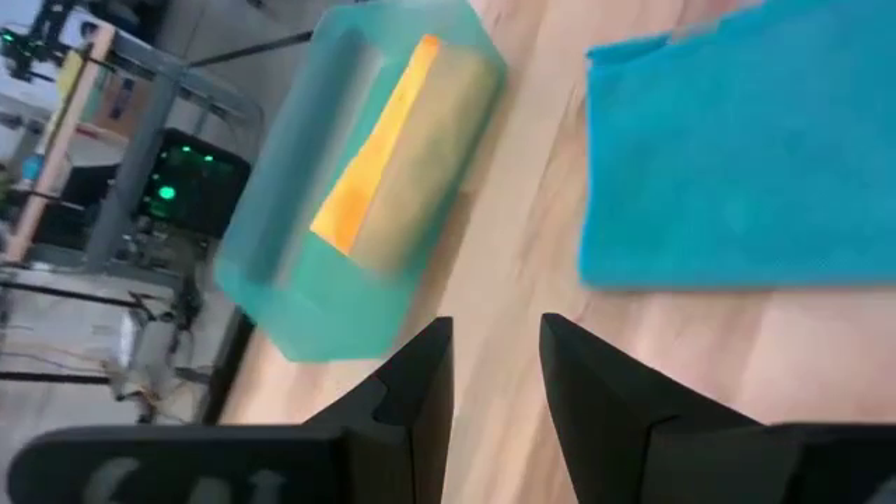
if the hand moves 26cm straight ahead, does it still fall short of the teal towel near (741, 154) No
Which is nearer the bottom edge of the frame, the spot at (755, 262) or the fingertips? The fingertips are nearer the bottom of the frame than the spot at (755, 262).
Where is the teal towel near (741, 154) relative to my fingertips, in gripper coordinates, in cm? Move the gripper 12.2cm to the right, 2.9cm up and 11.4cm forward.
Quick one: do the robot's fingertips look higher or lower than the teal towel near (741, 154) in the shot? In the shot, the robot's fingertips appear lower than the teal towel near (741, 154).
